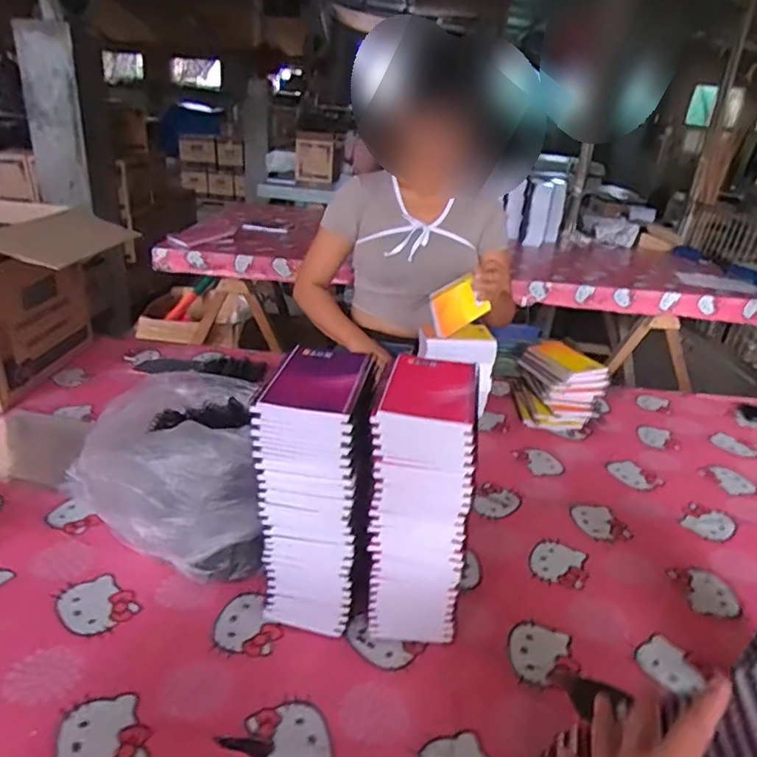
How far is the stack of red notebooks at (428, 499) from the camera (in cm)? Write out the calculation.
Opposite edges: (425, 359), (419, 642)
Real span: about 29.9 cm
Span in the image = sqrt((425 - 419)^2 + (642 - 359)^2) = 283 px
Focal length: about 560 px
Distance = focal length * real span / span in the image = 560 * 29.9 / 283 = 59.2 cm
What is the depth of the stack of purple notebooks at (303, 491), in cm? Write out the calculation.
Opposite edges: (312, 350), (301, 629)
Real span: about 29.5 cm
Span in the image = sqrt((312 - 301)^2 + (629 - 350)^2) = 279 px
Distance = focal length * real span / span in the image = 560 * 29.5 / 279 = 59.2 cm
